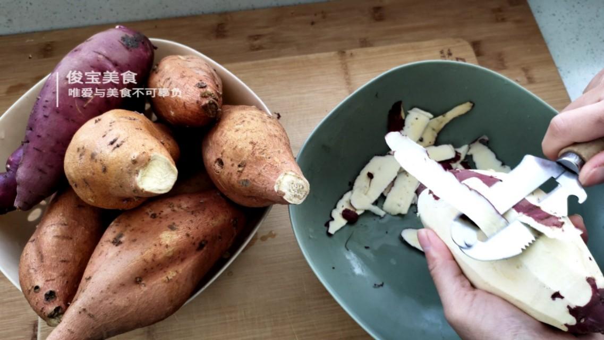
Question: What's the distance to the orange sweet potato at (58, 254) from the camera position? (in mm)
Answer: The depth of the orange sweet potato at (58, 254) is 543 mm.

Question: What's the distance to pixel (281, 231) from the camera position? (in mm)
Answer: The depth of pixel (281, 231) is 683 mm.

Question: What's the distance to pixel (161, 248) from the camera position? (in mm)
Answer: The depth of pixel (161, 248) is 528 mm.

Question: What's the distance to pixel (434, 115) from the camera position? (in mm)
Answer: The depth of pixel (434, 115) is 694 mm.

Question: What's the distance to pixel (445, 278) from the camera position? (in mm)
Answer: The depth of pixel (445, 278) is 554 mm.

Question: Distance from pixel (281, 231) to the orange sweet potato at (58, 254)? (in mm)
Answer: The distance of the orange sweet potato at (58, 254) from pixel (281, 231) is about 231 mm.

